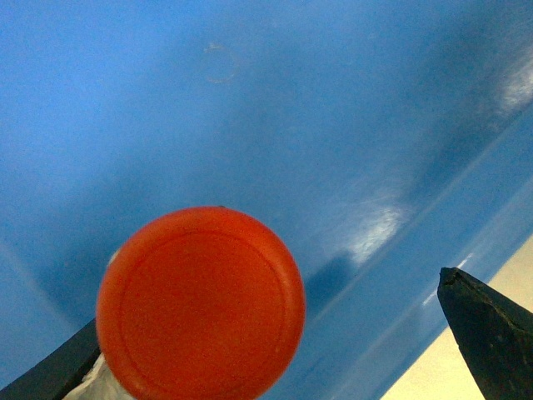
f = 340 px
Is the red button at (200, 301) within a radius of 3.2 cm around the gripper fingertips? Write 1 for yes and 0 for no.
0
